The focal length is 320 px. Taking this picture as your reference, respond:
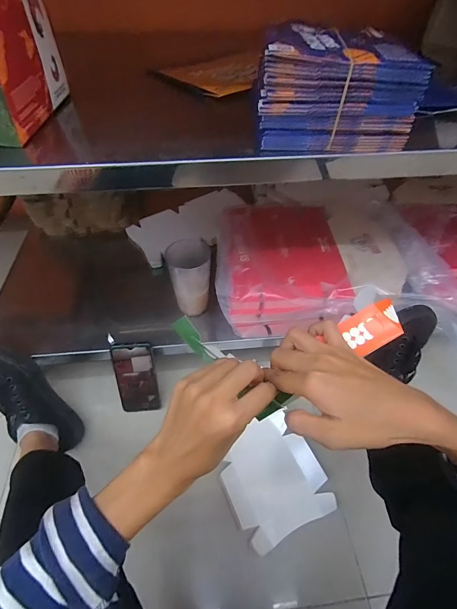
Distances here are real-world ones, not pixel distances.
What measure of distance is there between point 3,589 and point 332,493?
49.9 cm

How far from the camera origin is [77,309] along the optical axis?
2.324 feet

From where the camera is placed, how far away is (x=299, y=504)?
0.556 meters

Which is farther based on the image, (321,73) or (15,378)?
(15,378)

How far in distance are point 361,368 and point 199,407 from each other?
125 millimetres

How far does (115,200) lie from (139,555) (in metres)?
0.703

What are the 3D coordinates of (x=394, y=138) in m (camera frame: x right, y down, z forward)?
(0.180, -0.180, 0.346)

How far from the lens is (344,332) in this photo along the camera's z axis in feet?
0.958

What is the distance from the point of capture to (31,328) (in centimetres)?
63.8

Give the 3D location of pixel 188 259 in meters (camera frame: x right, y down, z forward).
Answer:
(-0.072, -0.082, 0.582)

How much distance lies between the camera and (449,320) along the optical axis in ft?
1.988

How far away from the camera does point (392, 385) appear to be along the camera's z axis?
9.08 inches

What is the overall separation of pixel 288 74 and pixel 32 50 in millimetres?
287

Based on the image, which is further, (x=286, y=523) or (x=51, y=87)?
(x=286, y=523)

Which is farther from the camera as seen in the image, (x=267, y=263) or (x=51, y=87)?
(x=267, y=263)

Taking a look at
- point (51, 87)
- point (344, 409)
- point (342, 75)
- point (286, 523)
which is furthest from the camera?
point (286, 523)

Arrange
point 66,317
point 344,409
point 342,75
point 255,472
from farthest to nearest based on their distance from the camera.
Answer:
point 66,317
point 255,472
point 342,75
point 344,409

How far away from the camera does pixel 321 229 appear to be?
2.252ft

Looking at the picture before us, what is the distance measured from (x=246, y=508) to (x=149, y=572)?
0.174 metres

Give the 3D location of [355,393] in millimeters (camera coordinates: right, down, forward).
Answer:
(90, 63, 226)

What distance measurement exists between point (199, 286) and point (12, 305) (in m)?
0.403

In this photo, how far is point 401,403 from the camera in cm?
22.2

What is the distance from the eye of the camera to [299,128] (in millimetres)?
347
